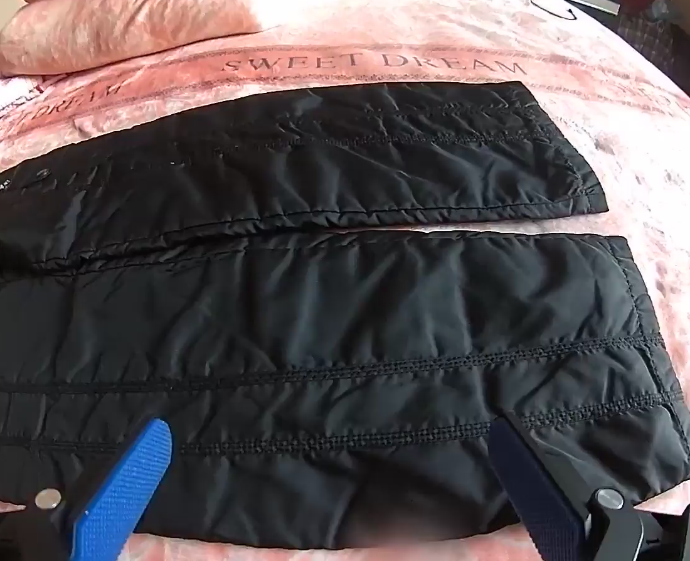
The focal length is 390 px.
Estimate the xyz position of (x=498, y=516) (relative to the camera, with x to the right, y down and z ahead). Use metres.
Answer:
(0.082, 0.120, 0.161)

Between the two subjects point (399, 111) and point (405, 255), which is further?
point (399, 111)

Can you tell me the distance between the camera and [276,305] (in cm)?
23.9

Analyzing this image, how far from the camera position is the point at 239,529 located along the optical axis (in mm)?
167

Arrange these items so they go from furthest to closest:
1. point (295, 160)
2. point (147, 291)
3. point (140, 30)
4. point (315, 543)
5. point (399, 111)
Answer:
point (140, 30)
point (399, 111)
point (295, 160)
point (147, 291)
point (315, 543)

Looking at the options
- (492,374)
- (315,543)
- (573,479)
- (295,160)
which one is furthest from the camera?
(295,160)

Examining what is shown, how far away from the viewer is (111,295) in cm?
24.8

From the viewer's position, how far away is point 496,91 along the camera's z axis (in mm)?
372

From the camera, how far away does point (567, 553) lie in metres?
0.058

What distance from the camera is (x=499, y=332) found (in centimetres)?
22.4

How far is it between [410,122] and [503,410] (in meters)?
0.268

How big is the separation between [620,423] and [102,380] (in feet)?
1.112

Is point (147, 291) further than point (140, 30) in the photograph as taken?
No

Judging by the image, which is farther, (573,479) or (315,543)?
(315,543)

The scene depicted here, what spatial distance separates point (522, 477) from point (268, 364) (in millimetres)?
162

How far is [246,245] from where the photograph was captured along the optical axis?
0.266 meters

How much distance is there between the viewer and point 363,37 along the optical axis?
1.662 feet

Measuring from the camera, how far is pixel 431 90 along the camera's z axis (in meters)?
0.377

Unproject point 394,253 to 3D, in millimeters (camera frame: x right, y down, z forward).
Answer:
(33, -18, 256)

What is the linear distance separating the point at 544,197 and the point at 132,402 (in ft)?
1.140

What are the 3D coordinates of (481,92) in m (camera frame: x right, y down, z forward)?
(0.151, -0.209, 0.371)

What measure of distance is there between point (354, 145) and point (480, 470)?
0.268 metres

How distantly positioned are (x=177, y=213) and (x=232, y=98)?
7.99 inches
